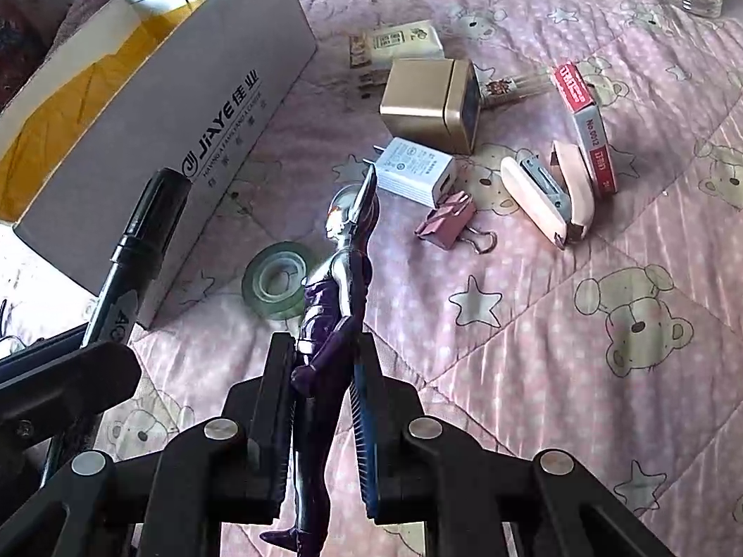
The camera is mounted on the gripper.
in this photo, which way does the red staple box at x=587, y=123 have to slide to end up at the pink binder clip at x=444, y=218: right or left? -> left
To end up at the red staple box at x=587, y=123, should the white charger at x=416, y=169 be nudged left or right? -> right
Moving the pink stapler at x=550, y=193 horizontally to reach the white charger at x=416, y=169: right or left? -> left
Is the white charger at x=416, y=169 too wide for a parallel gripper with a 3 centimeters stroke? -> yep
